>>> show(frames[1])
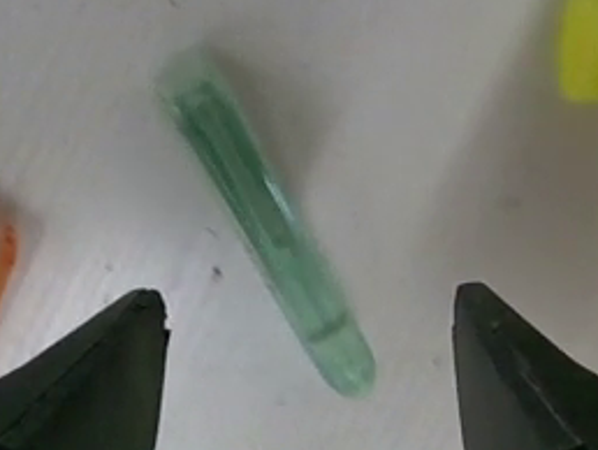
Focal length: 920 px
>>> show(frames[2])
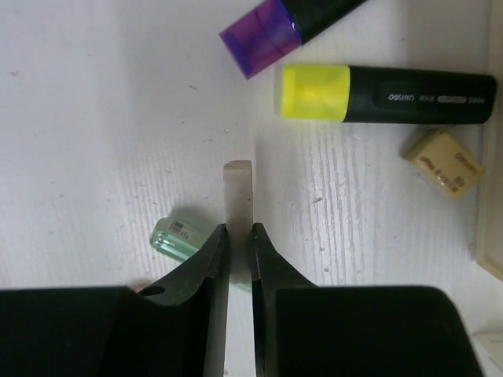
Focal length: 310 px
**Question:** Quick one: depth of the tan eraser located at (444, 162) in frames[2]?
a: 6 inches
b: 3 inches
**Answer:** a

